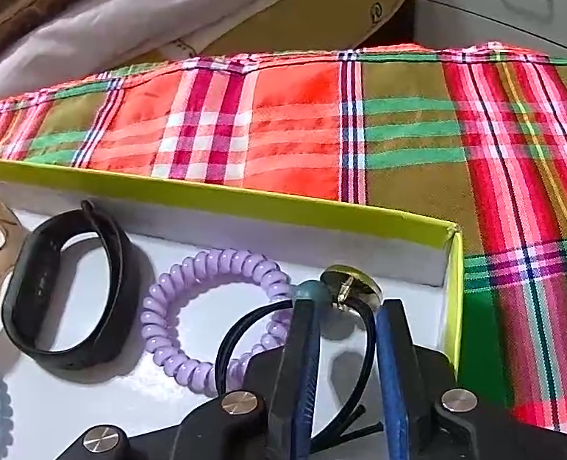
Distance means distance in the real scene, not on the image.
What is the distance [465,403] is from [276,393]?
0.036 meters

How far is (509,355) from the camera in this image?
5.07 inches

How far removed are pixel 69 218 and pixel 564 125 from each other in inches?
8.67

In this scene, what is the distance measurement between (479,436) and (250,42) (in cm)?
56.8

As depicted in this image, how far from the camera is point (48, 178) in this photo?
0.171 meters

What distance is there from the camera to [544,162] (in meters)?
0.166

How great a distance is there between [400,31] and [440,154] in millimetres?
693

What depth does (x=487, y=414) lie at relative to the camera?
2.81 inches

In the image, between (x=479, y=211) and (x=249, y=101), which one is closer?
(x=479, y=211)

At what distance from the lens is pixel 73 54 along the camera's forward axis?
415 millimetres

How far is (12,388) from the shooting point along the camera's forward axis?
14.5 centimetres

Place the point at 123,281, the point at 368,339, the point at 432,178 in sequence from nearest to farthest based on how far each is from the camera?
the point at 368,339 < the point at 123,281 < the point at 432,178

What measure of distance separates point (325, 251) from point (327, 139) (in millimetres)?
65

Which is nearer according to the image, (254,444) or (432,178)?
(254,444)

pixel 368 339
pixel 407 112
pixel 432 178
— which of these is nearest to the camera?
pixel 368 339

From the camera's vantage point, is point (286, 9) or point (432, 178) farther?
point (286, 9)

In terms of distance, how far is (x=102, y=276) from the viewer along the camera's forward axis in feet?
0.551

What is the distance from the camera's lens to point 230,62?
229mm

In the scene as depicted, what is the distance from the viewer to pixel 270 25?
0.562 metres

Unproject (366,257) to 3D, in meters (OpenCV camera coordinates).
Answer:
(0.026, 0.009, 0.141)

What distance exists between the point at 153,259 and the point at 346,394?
0.281 feet

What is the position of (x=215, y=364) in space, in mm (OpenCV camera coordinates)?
(-21, 41, 132)

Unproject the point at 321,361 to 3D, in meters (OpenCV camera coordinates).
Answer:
(0.011, 0.041, 0.137)
